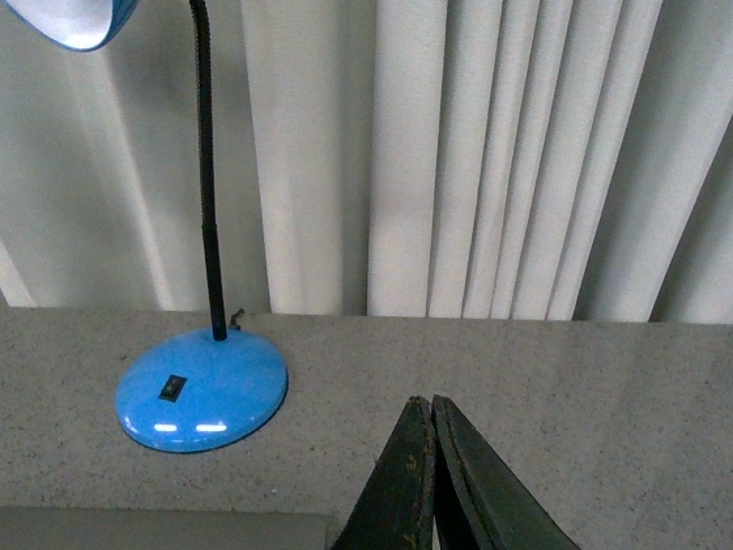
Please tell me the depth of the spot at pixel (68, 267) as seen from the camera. 548 mm.
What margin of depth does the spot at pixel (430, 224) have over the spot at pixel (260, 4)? 91 mm.
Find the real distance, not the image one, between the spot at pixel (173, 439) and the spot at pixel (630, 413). 364 mm.
